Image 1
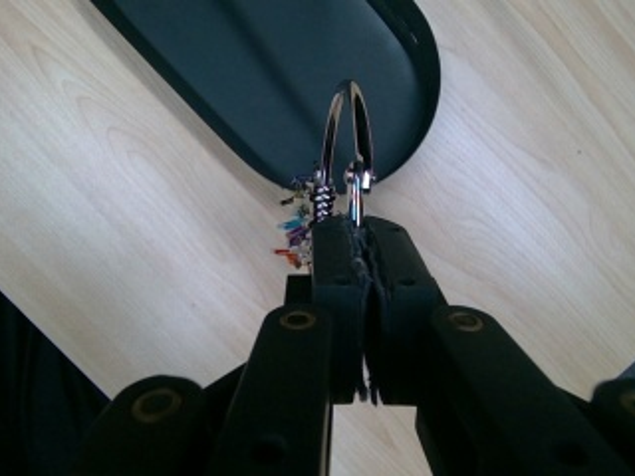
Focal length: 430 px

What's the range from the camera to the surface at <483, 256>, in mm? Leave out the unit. 330
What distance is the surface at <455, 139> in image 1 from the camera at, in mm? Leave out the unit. 323
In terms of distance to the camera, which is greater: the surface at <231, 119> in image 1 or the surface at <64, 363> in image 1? surface at <64, 363> in image 1
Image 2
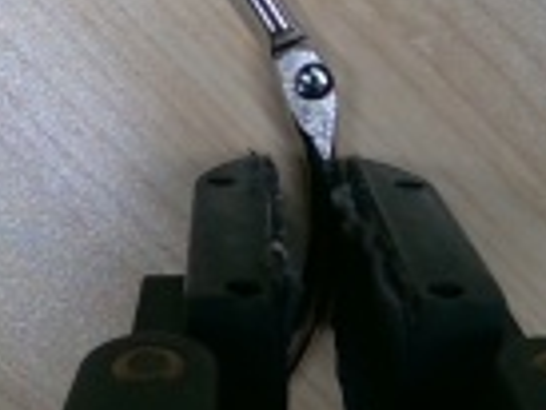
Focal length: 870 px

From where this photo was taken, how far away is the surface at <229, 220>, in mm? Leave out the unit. 82
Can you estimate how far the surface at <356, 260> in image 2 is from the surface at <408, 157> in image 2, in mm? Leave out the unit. 28
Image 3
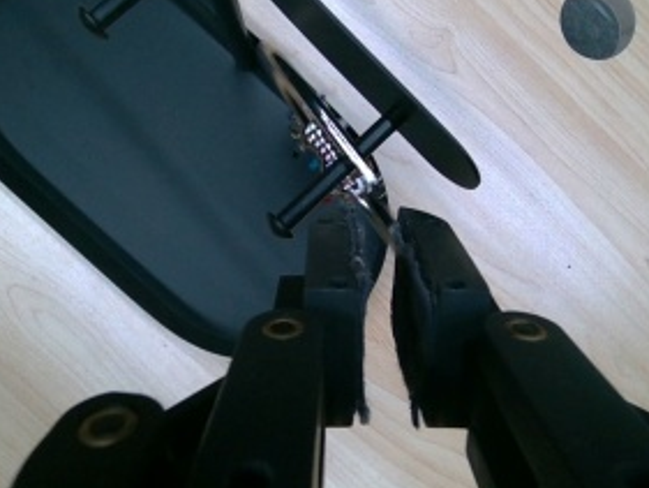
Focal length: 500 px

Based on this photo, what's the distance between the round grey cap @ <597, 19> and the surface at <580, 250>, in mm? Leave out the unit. 150
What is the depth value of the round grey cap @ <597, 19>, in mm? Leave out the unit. 317
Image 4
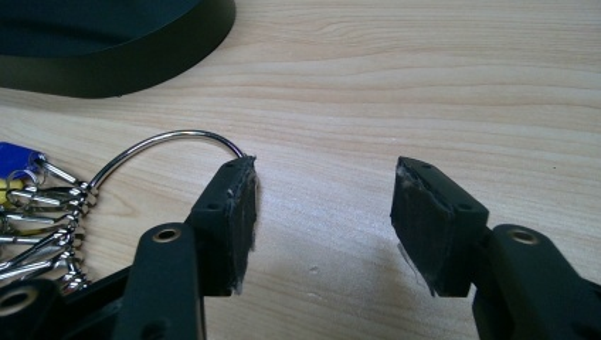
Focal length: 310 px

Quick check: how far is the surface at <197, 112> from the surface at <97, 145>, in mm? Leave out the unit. 58
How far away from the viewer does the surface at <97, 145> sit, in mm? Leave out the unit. 169
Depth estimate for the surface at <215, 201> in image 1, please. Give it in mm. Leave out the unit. 318
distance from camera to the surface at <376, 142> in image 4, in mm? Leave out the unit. 148
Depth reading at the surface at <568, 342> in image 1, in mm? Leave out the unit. 339
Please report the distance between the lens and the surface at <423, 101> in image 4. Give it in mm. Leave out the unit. 159
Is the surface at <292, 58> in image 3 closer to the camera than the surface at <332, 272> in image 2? No.
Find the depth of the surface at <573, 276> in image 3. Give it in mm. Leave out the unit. 323
